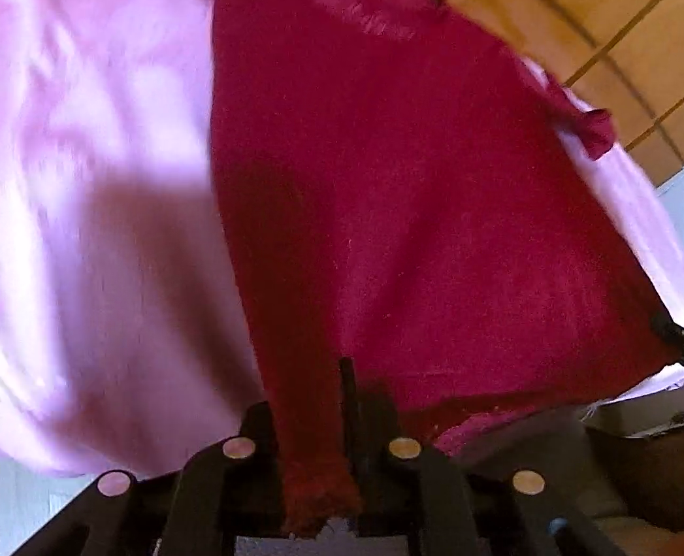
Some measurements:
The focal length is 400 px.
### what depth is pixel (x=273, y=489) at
~7.3 centimetres

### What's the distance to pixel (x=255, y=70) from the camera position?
~22.5 centimetres

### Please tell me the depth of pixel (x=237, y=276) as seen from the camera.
~16.9 centimetres

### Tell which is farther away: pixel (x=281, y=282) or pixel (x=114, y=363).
Pixel (x=281, y=282)

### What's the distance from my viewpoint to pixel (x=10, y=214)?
~12.6 centimetres

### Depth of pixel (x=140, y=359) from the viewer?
~13.9 centimetres

